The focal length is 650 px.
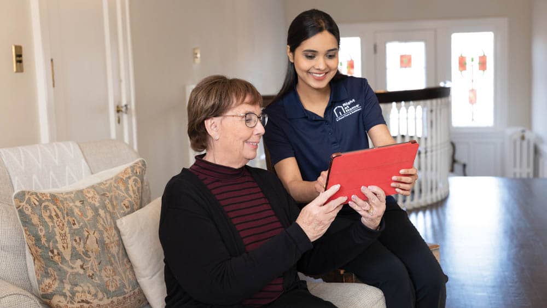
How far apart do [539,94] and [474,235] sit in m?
3.89

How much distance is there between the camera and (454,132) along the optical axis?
28.9 ft

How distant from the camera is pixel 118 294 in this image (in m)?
1.77

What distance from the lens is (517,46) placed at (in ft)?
28.1

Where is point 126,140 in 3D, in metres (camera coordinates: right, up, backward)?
(-0.93, 0.09, -4.10)

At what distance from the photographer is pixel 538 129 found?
8141 mm

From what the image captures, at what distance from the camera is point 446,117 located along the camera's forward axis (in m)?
5.86

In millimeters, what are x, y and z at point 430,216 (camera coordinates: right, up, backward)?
(1286, -510, -5320)

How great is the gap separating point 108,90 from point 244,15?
3.01m

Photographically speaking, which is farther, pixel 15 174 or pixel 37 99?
pixel 37 99

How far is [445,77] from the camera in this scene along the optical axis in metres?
8.77

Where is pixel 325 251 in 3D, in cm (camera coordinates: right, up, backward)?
(15, -29, -192)

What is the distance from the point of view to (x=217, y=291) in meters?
1.56

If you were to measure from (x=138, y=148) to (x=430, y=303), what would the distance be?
265 centimetres

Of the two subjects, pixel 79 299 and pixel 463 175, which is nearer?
pixel 79 299

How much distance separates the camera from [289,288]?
5.82ft

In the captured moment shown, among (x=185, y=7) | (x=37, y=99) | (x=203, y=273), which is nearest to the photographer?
(x=203, y=273)

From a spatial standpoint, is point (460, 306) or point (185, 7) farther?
point (185, 7)

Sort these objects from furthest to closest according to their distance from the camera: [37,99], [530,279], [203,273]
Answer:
[530,279]
[37,99]
[203,273]

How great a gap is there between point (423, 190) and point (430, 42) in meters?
3.59

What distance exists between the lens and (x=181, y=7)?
4.98 metres

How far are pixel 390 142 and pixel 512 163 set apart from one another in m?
6.80

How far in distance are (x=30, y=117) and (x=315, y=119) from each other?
1489mm
